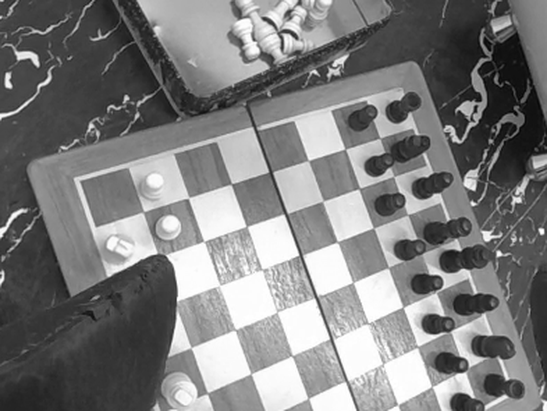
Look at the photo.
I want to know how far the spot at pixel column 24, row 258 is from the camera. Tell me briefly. Looks like 0.407 m.
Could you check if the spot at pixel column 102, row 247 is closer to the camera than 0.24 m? Nope
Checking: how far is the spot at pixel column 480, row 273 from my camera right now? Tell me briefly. Somewhere near 0.448 m.
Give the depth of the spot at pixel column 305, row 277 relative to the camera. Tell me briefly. Close to 0.417 m.
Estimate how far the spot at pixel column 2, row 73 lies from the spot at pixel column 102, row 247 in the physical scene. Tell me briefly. Straight line: 0.136 m.
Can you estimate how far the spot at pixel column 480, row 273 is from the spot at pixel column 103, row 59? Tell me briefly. Close to 0.316 m.
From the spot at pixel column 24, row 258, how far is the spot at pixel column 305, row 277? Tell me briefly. Roughly 0.180 m.
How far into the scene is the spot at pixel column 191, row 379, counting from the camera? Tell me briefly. The camera is 0.392 m from the spot at pixel column 191, row 379.
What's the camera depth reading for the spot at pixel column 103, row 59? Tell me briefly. Somewhere near 0.437 m.
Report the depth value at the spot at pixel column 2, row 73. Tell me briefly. About 0.421 m.
